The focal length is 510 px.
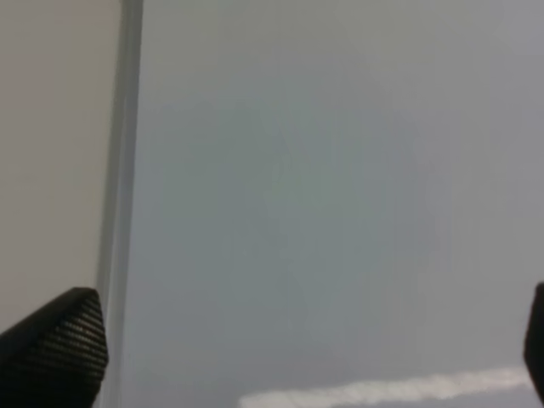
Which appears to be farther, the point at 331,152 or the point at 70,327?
the point at 331,152

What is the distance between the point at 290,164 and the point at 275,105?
0.059m

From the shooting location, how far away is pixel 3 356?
9.3 cm

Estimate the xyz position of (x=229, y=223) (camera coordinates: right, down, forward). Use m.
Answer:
(-0.038, 0.013, 0.417)

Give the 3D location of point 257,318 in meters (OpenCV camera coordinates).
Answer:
(-0.014, 0.084, 0.389)

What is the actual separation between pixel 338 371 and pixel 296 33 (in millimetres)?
305

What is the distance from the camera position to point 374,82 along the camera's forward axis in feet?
1.549

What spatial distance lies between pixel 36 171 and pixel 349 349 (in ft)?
0.916

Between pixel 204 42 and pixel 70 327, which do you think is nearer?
pixel 70 327

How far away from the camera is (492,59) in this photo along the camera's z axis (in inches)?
19.20

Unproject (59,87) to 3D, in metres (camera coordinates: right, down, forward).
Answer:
(-0.183, -0.102, 0.440)

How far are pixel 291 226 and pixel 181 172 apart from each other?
0.103 meters

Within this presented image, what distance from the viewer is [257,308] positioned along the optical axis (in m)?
0.392

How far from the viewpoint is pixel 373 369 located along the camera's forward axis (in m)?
0.378

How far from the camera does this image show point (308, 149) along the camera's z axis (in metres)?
0.445

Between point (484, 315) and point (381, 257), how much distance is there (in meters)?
0.087

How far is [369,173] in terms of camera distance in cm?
43.9

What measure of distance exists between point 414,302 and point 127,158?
0.869 ft

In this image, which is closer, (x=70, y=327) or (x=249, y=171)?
(x=70, y=327)

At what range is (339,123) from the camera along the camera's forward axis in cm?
45.5

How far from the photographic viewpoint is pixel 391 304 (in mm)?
398
